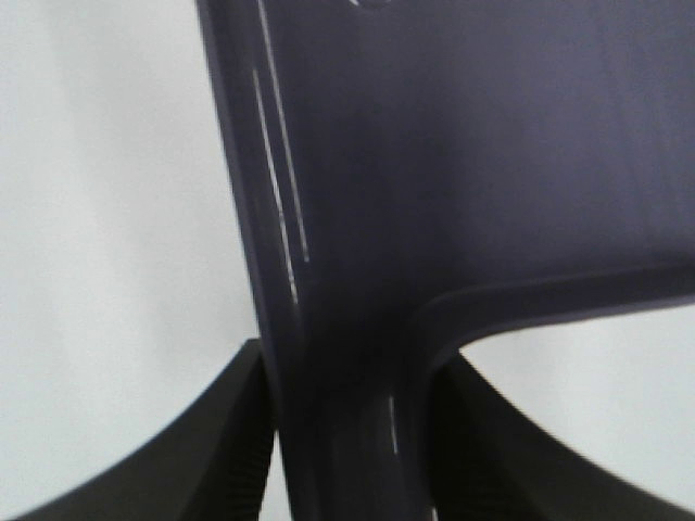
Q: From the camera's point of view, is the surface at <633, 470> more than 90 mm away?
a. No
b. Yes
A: b
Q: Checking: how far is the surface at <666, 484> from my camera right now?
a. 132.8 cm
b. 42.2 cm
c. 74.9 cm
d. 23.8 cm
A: d
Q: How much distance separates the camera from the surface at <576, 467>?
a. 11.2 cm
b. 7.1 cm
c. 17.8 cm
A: b
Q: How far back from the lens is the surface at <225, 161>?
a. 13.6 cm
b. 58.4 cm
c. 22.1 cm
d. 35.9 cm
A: c
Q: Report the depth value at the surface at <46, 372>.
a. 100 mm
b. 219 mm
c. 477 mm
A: b
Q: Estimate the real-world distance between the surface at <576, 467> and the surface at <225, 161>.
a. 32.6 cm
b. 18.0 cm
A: b
